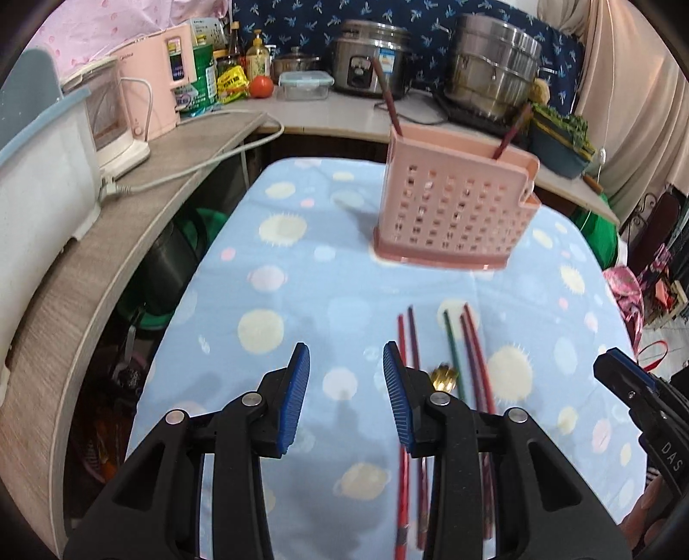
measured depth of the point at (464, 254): 11.6 inches
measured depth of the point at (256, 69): 25.4 inches
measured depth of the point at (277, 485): 6.1 inches
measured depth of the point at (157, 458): 1.9 inches
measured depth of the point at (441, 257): 11.8 inches
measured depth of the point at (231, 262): 11.5 inches
